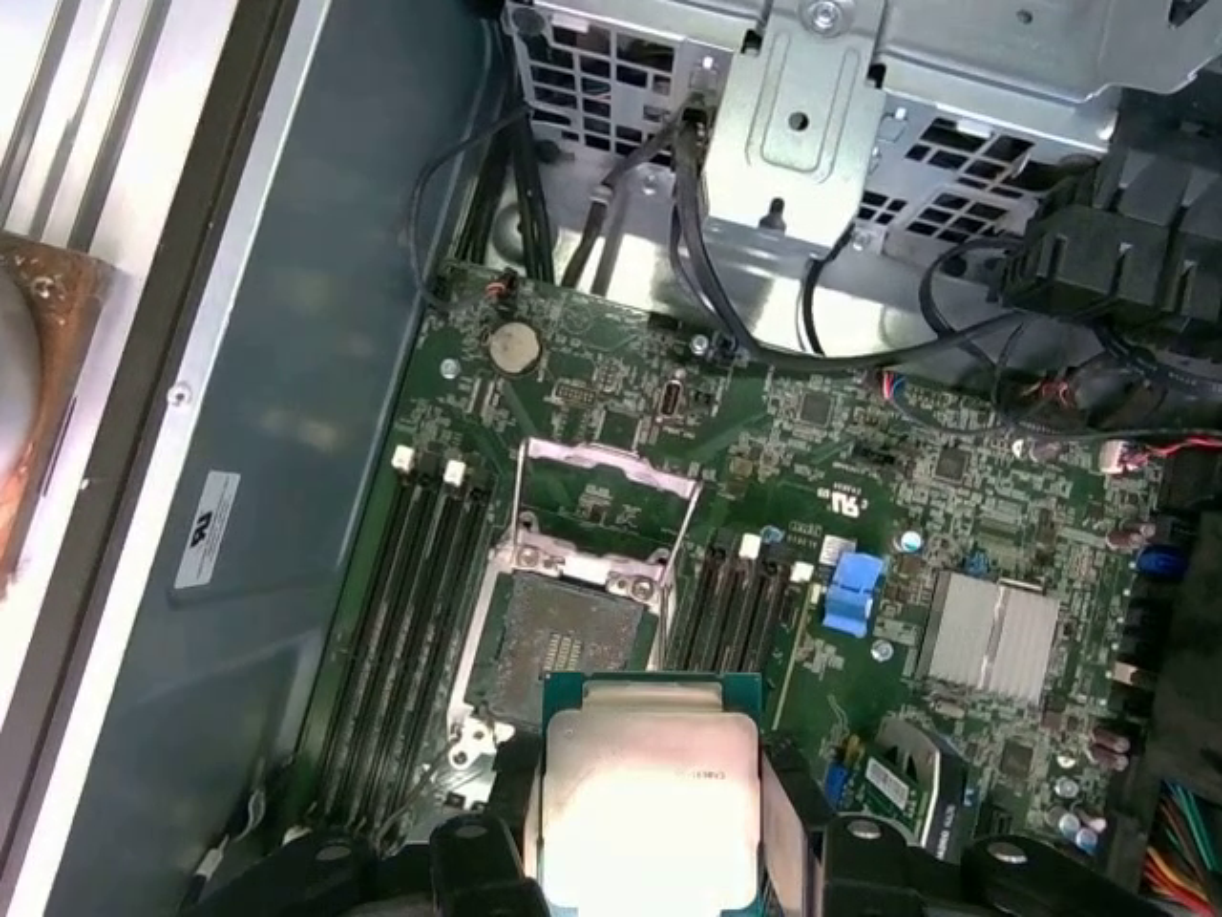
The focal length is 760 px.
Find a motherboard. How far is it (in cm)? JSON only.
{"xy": [604, 491], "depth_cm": 30.2}
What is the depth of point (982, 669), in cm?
28.8
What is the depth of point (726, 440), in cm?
30.4
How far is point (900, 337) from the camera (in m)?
0.320
